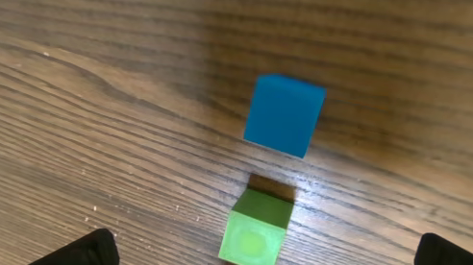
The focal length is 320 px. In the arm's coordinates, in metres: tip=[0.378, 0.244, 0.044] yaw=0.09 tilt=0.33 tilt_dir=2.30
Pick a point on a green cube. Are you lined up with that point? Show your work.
Green cube: pixel (260, 216)
Spot straight below the gripper: (289, 186)
Gap right in the picture ~ -0.010 m
Gap up in the picture ~ -0.008 m
Picture right, in the arm's axes = (cos(yaw), sin(yaw)) = (cos(0.09), sin(0.09)) = (0.996, 0.090)
Picture up, in the arm's axes = (-sin(yaw), cos(yaw)) = (-0.090, 0.996)
Move = gap right * picture right + gap up * picture up = -0.010 * (0.996, 0.090) + (-0.008) * (-0.090, 0.996) = (-0.009, -0.009) m
Goal = tip + move = (0.378, 0.244) + (-0.009, -0.009) = (0.369, 0.235) m
Distance to move = sqrt((-0.009)**2 + (-0.009)**2) = 0.013 m
Lined up (within 0.02 m)? 0.013 < 0.02, so yes
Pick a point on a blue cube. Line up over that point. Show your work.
Blue cube: pixel (287, 99)
Spot straight below the gripper: (289, 186)
Gap right in the picture ~ 0.001 m
Gap up in the picture ~ 0.044 m
Picture right, in the arm's axes = (cos(yaw), sin(yaw)) = (cos(0.09), sin(0.09)) = (0.996, 0.090)
Picture up, in the arm's axes = (-sin(yaw), cos(yaw)) = (-0.090, 0.996)
Move = gap right * picture right + gap up * picture up = 0.001 * (0.996, 0.090) + 0.044 * (-0.090, 0.996) = (-0.003, 0.044) m
Goal = tip + move = (0.378, 0.244) + (-0.003, 0.044) = (0.375, 0.288) m
Distance to move = sqrt((-0.003)**2 + 0.044**2) = 0.044 m
Lined up before the move (within 0.02 m)? 0.044 >= 0.02, so no
